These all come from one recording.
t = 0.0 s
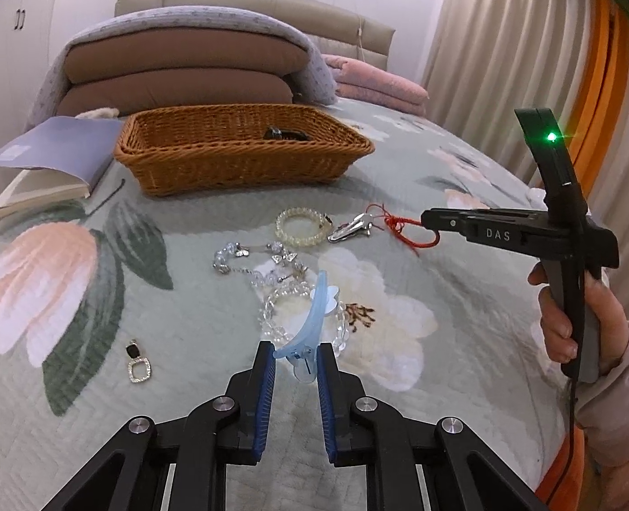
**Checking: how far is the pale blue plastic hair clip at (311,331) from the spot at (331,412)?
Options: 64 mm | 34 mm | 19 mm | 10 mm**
64 mm

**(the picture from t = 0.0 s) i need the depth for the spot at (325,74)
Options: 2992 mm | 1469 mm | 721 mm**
721 mm

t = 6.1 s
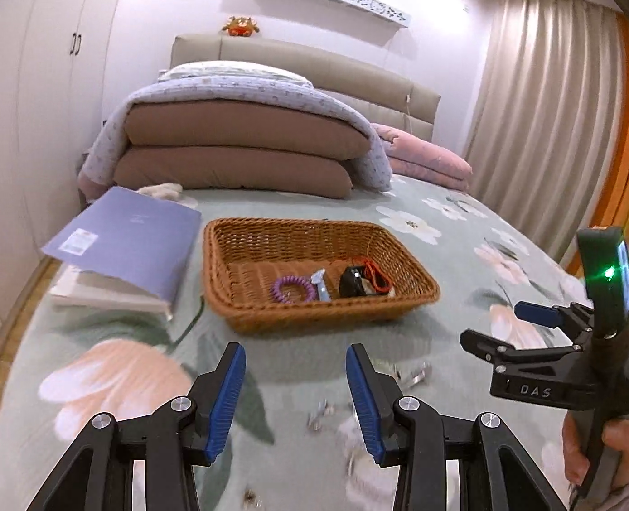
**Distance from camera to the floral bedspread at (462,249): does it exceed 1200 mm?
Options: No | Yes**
No

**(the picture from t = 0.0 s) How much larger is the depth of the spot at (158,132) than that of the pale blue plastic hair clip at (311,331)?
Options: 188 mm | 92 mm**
188 mm

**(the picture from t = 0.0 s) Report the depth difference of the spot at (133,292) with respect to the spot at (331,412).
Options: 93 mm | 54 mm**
93 mm

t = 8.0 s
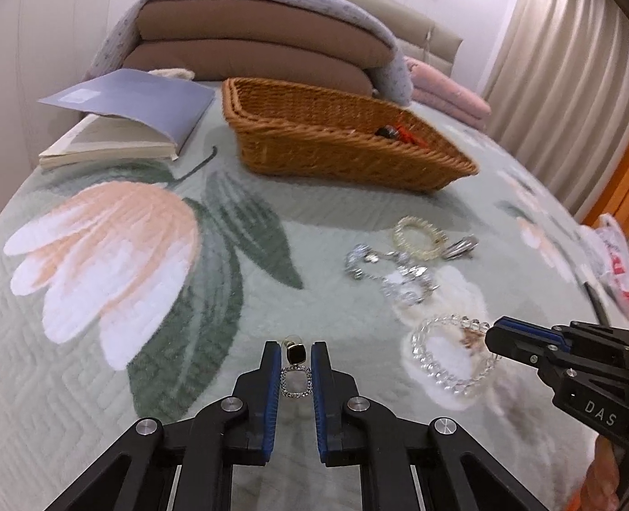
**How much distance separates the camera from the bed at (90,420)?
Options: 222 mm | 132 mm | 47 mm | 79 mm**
79 mm

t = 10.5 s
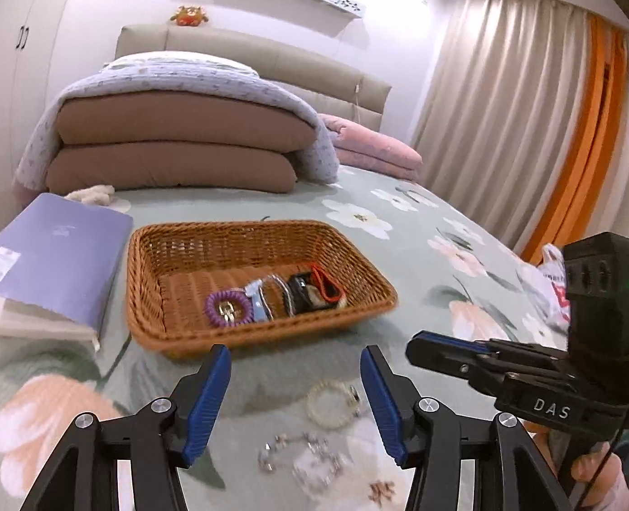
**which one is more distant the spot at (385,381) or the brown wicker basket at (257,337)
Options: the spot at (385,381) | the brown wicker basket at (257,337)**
the brown wicker basket at (257,337)

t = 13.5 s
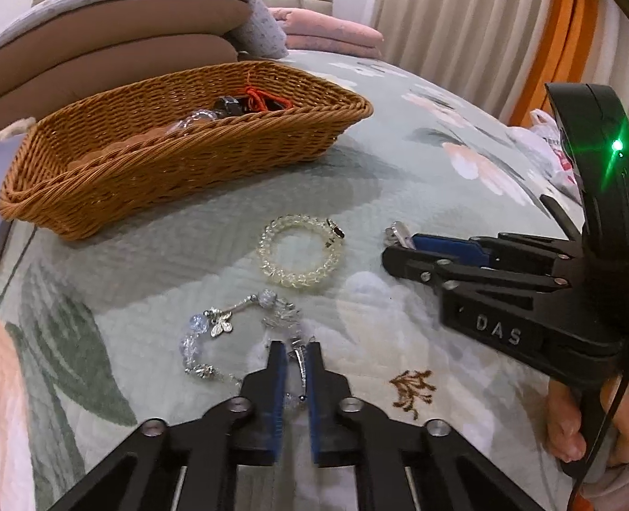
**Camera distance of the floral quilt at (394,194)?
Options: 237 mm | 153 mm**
237 mm

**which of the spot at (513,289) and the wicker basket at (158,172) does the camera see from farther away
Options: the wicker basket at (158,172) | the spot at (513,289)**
the wicker basket at (158,172)

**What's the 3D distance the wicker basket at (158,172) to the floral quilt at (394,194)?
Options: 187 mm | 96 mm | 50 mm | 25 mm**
187 mm

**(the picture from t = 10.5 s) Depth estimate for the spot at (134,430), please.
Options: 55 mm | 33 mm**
55 mm

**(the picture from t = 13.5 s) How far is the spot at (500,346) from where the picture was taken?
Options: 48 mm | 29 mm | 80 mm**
80 mm

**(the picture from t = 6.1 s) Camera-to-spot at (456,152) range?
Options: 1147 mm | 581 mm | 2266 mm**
2266 mm

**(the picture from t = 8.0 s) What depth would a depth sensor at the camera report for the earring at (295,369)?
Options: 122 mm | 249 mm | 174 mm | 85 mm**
122 mm

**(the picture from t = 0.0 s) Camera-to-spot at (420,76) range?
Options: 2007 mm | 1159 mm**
2007 mm

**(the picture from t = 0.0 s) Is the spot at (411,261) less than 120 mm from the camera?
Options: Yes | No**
No

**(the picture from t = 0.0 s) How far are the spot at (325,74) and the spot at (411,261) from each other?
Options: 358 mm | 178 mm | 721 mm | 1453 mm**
721 mm

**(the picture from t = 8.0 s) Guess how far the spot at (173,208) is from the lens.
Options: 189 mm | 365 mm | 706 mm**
189 mm

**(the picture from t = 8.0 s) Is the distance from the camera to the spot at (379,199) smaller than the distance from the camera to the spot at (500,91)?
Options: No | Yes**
Yes

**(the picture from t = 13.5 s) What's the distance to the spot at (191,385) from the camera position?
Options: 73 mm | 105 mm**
105 mm

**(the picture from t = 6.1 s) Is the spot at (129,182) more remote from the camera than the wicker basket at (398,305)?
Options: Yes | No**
Yes

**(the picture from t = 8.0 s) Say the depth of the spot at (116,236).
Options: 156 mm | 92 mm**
156 mm

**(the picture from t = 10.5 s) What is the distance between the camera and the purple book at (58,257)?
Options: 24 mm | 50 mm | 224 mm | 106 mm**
224 mm

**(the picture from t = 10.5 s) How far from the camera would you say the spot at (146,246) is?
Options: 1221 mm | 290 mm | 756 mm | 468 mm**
290 mm

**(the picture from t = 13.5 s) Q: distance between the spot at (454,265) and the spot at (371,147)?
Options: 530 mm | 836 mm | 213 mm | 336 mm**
213 mm

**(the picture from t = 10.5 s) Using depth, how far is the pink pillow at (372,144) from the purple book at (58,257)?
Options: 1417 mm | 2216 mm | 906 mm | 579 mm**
1417 mm

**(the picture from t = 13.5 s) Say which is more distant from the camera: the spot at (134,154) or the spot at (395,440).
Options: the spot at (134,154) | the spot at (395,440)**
the spot at (134,154)

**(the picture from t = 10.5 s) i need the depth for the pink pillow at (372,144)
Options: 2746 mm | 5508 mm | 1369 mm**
1369 mm

